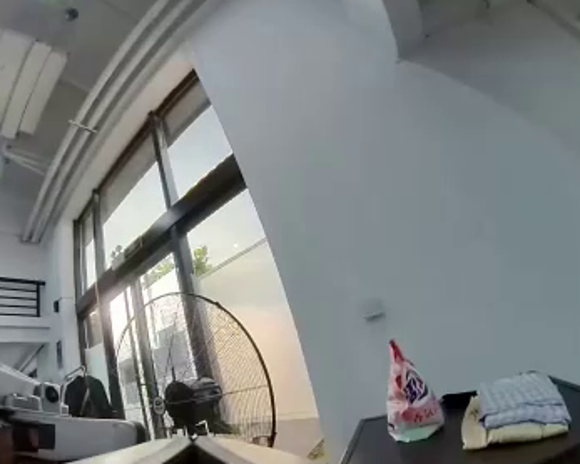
Seen from the camera, the spot at <162, 124> lies at a depth of 3.0 meters.
Out of the spot at <333, 267> and the spot at <82, 326>, the one further from the camera is the spot at <82, 326>.
The image puts the spot at <290, 444> at a depth of 1.3 meters.
From the viewpoint of this photo, the spot at <19, 306> is 2.3 meters away.
In camera coordinates, the spot at <57, 229> has a depth of 3.1 meters.
From the viewpoint of this photo, the spot at <15, 126> is 2.4 meters away.
